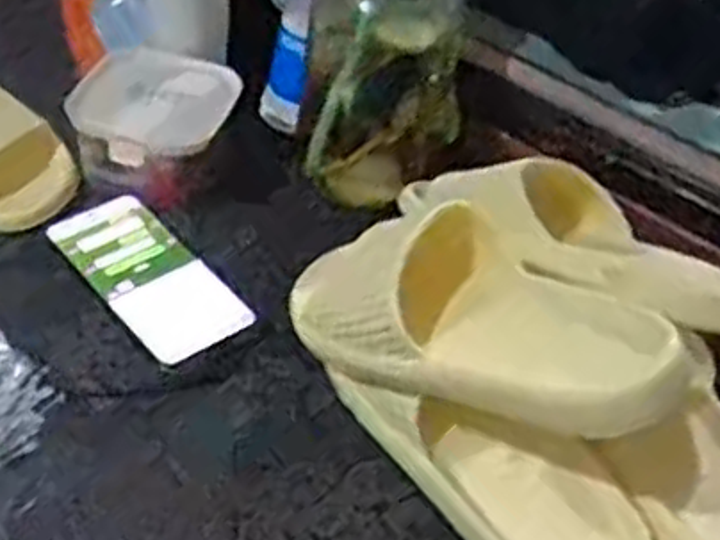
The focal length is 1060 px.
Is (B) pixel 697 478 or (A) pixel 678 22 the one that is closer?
(B) pixel 697 478

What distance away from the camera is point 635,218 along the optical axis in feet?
2.461

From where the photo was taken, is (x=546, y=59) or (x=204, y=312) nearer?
(x=204, y=312)

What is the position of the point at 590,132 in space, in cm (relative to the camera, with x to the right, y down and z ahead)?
(15.6, -9.4, 74.2)

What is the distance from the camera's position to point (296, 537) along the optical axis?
1.876ft

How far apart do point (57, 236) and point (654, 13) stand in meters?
0.448

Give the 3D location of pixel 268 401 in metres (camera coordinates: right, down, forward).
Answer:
(-0.055, 0.079, 0.631)

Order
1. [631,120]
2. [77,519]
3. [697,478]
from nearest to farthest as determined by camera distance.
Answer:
1. [77,519]
2. [697,478]
3. [631,120]

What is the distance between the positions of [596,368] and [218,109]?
351 millimetres

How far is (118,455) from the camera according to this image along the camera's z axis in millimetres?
589

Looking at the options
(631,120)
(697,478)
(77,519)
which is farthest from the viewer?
(631,120)

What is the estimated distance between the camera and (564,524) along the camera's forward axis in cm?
57.1

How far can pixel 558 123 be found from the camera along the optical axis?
29.79 inches

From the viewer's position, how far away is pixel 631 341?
0.532m

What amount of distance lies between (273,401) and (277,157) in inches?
10.25

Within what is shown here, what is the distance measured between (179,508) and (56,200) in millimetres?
268

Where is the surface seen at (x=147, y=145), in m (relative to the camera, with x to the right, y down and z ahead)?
(-0.148, -0.087, 0.726)

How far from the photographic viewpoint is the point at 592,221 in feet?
2.412

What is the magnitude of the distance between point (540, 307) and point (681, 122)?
0.784ft

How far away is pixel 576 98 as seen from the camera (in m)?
0.738

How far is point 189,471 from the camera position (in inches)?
23.19

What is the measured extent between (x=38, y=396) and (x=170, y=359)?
0.085 meters
